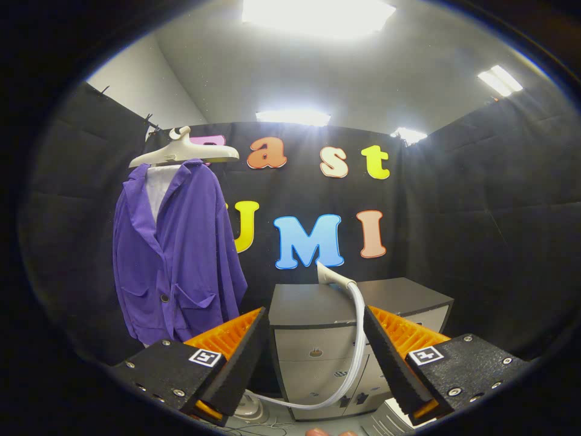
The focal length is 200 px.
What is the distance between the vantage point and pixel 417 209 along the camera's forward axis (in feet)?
3.34

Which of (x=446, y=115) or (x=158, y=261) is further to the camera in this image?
(x=446, y=115)

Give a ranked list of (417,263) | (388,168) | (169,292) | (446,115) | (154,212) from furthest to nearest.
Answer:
(446,115) → (388,168) → (417,263) → (154,212) → (169,292)

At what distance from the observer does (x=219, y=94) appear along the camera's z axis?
244.3 centimetres

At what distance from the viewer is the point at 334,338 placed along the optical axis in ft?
1.18

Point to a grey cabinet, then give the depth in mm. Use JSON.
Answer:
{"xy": [309, 351], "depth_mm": 359}

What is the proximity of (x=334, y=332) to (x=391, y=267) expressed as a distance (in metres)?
0.81

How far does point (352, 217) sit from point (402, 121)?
2825 mm

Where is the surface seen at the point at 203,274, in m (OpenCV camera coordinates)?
(-0.196, 0.138, 0.395)

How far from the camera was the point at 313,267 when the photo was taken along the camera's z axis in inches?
38.69

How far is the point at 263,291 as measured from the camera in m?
0.95

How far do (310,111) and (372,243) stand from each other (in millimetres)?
2837

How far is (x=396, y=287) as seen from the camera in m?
0.56

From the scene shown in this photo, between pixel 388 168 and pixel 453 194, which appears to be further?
pixel 388 168

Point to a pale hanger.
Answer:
[183, 152]

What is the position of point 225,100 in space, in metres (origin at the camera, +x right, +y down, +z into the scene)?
(-1.153, -2.218, 2.623)

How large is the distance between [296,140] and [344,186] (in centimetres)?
44.4

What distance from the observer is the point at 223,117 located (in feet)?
10.14

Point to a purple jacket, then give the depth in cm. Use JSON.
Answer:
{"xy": [179, 254], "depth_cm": 39.2}

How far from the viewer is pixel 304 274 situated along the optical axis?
974 millimetres
